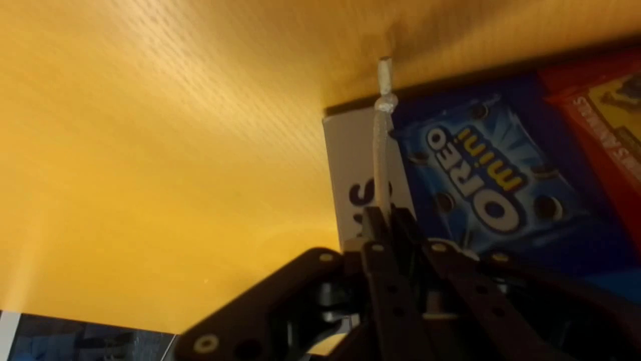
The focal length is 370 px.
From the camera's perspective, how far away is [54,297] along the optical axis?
0.585 m

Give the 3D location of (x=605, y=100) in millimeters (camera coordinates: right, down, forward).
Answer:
(140, -41, 182)

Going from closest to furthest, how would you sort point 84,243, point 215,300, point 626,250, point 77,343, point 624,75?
point 626,250 → point 624,75 → point 84,243 → point 215,300 → point 77,343

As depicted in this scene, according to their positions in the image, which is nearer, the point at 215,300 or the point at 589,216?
the point at 589,216

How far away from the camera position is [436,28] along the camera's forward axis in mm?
181

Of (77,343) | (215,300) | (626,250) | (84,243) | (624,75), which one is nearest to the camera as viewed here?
(626,250)

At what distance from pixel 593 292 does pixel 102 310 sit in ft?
2.631

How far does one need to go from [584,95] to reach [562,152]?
3.5cm

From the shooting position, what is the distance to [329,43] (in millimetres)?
184

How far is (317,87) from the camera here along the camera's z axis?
212 mm

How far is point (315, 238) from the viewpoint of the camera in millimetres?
444

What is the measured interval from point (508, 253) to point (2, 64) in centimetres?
24.1

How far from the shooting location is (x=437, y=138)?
20.2 cm

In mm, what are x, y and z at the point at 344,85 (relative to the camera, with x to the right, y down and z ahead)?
(13, -56, 212)

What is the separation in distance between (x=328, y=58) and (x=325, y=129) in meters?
0.045

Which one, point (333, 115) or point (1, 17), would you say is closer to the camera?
point (1, 17)

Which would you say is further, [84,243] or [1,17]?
[84,243]

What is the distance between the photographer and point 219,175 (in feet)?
0.964

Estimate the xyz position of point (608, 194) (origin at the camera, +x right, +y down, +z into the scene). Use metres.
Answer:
(0.128, 0.005, 0.165)

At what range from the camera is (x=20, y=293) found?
0.547 meters

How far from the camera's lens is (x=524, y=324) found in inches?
3.29

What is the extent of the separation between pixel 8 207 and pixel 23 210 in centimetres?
1.0

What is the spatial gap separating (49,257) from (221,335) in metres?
0.453
